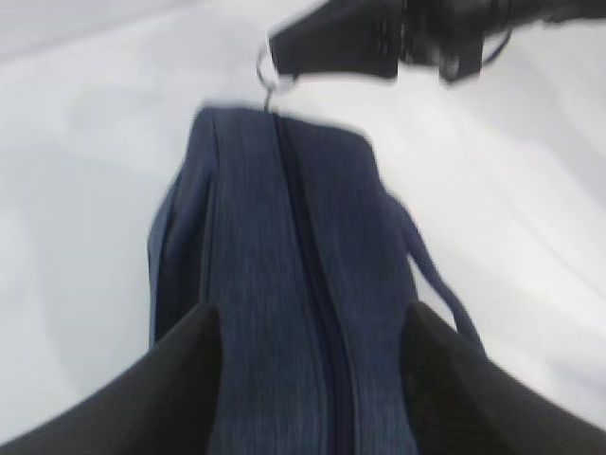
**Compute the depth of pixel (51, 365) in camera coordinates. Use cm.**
About 27.6 cm from the camera.

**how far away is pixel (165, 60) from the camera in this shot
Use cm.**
36.9 cm or so.

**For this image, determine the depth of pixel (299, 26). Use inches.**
I'd estimate 9.7 in.

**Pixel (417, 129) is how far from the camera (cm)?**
Around 41.3 cm.

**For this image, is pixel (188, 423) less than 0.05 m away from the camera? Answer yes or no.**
no

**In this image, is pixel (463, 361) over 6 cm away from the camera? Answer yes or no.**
yes

